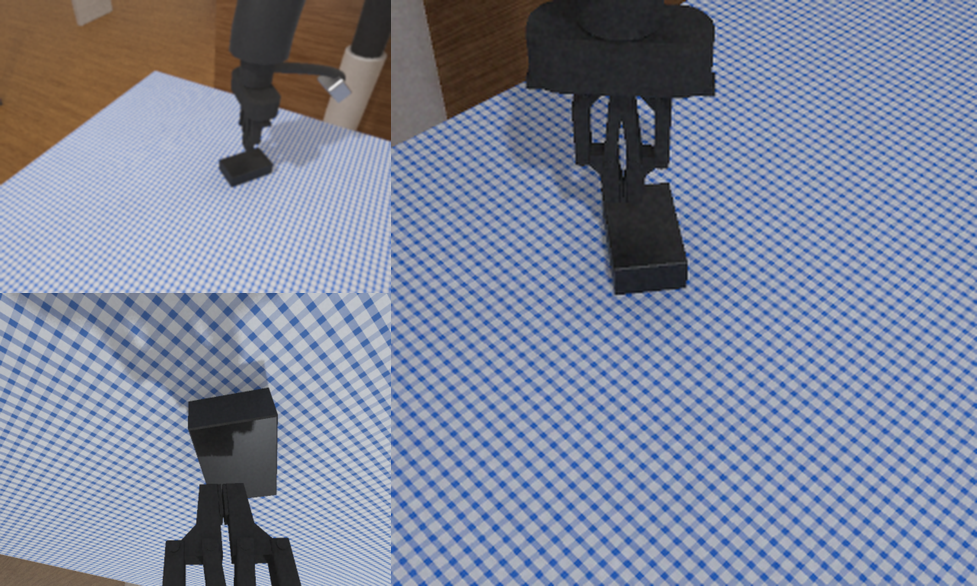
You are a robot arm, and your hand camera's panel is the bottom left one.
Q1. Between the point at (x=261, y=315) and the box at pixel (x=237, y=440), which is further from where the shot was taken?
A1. the box at pixel (x=237, y=440)

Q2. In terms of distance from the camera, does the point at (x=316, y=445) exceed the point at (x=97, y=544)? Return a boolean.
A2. false

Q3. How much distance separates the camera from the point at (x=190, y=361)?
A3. 126 mm

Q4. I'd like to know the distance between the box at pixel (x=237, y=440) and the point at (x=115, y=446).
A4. 82 mm

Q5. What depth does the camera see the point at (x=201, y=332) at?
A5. 116 mm

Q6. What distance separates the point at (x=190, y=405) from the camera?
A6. 140 mm

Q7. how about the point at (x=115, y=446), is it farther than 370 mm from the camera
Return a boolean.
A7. false

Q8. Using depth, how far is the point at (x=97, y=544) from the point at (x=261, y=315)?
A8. 276 mm

